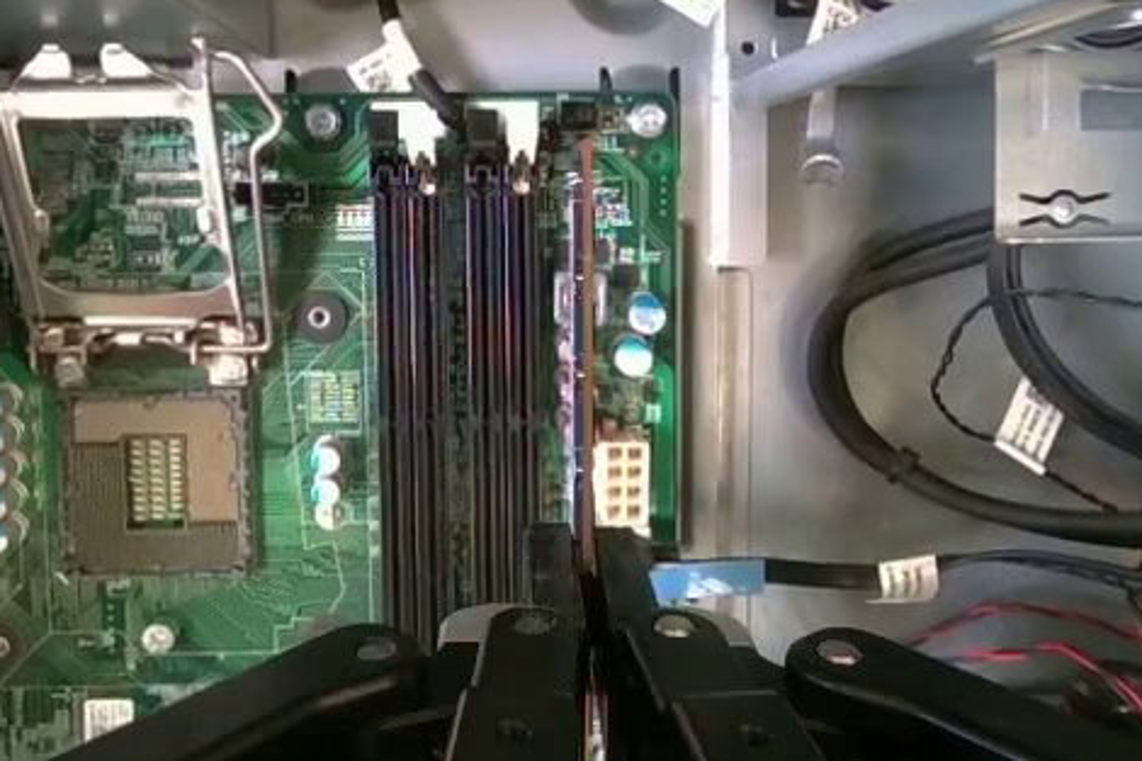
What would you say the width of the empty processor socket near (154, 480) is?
About 4.0cm
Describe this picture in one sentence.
A black robotic gripper holds a thin board edge-on above a computer motherboard in a metal case, with memory slots, an open processor bracket and loose cables in view.
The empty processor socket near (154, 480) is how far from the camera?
About 21.6cm
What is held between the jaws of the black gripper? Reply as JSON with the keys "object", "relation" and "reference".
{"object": "thin upright circuit board", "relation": "between", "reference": "jaws of the black gripper"}
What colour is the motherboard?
The motherboard is green.
